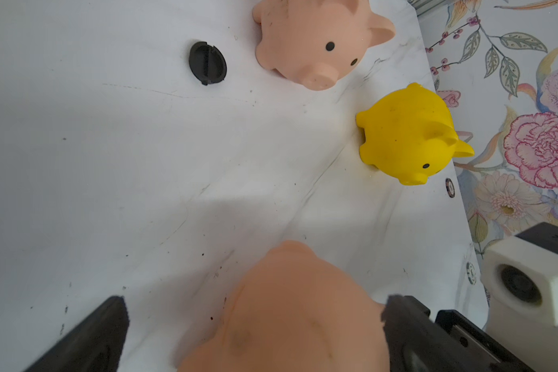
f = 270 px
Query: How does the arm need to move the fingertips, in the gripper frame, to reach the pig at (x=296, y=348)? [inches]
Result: Right by 0.7 in, down by 1.7 in and forward by 0.5 in
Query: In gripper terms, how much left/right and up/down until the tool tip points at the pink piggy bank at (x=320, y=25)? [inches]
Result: Right by 2.0 in and up by 3.2 in
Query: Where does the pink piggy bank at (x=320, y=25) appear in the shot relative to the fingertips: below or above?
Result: Above
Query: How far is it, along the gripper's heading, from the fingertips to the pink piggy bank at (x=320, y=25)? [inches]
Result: 7.0 in
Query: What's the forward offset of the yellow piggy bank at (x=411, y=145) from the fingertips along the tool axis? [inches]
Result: 8.8 in
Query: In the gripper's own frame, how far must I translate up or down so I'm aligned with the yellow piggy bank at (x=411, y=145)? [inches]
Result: Down by 1.5 in
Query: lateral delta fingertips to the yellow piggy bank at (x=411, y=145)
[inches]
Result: Right by 7.0 in
